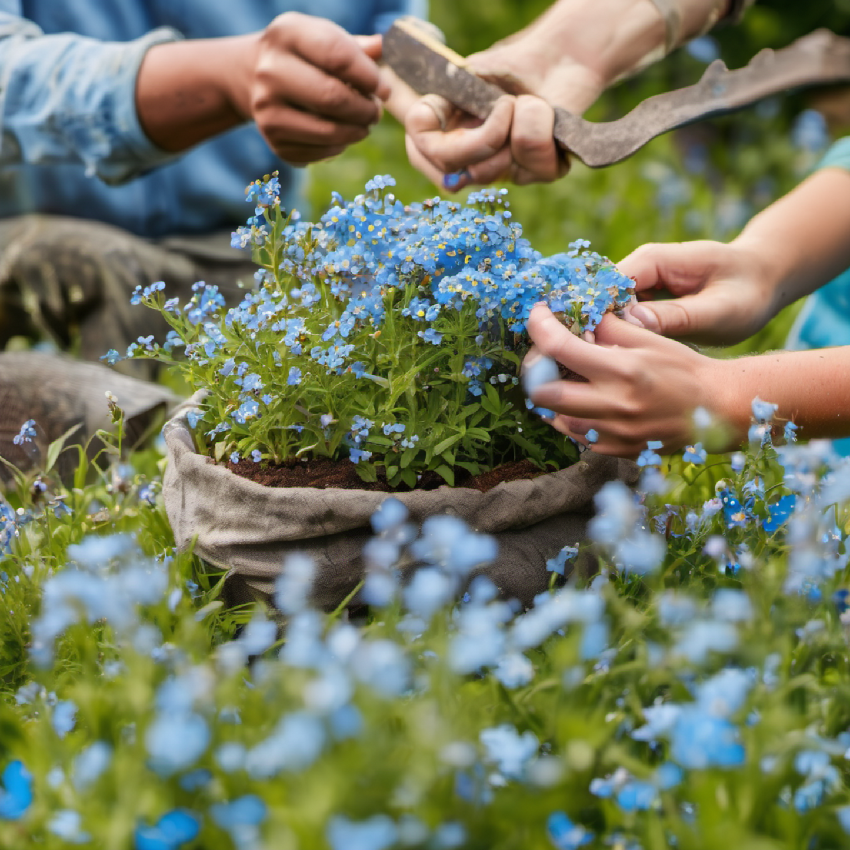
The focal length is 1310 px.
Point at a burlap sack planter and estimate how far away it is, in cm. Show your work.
Pixel: (343, 521)
Opposite edges: (170, 521), (632, 480)
Span in pixels = √((632 - 170)² + (521 - 480)²) = 464 px
True span ≈ 35.0 cm
Distance from the camera = focal length × true span / span in pixels = 1310 × 35.0 / 464 = 98.8 cm
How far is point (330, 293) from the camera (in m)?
1.062
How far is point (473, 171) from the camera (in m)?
1.250
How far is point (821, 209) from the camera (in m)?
1.361
